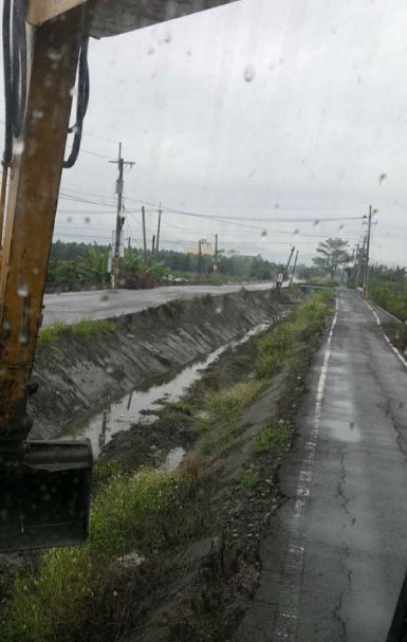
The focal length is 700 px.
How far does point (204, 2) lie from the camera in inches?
109

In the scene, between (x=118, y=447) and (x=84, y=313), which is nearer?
(x=118, y=447)

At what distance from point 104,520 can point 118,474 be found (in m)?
2.23

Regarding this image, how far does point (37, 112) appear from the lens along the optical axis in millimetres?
3626

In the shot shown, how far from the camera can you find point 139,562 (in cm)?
567

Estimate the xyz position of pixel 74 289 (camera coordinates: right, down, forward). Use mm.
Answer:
(-6224, -1532, 33424)

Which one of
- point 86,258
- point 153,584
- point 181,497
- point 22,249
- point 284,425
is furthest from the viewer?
point 86,258

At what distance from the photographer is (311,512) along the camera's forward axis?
619 cm

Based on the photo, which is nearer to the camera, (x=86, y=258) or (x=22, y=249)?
(x=22, y=249)

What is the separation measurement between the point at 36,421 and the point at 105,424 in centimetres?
165

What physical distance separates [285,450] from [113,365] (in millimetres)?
8593

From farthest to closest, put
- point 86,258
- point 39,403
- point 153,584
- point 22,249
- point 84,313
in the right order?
point 86,258
point 84,313
point 39,403
point 153,584
point 22,249

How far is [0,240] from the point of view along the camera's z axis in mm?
4131

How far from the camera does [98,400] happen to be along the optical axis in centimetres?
1443

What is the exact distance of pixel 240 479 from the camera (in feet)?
23.6

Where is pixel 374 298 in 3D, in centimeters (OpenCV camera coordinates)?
(1352, -176, 5505)

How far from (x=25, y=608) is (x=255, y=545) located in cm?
172

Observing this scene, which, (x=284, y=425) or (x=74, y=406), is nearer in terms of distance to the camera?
(x=284, y=425)

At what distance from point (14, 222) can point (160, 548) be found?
10.9 ft

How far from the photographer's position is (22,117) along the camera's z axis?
12.1 ft

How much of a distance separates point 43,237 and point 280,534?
124 inches

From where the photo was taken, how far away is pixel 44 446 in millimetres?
4508

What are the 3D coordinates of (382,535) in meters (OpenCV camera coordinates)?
(1.48, 1.77, 5.84)
